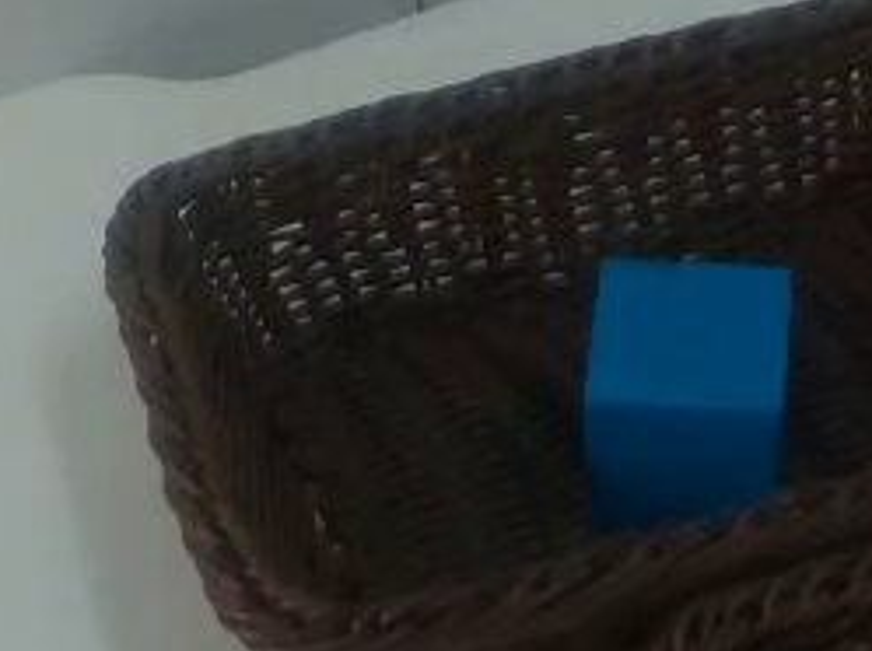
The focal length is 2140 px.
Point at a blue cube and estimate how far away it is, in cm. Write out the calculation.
Position in the image: (691, 337)
Opposite edges: (585, 393), (785, 402)
Span in the image = sqrt((785 - 585)^2 + (402 - 393)^2) = 200 px
Physical span: about 4.9 cm
Depth = focal length * physical span / span in the image = 2140 * 4.9 / 200 = 52.4 cm
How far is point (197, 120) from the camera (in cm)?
72.5
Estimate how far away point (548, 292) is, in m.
0.632
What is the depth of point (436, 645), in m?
0.485
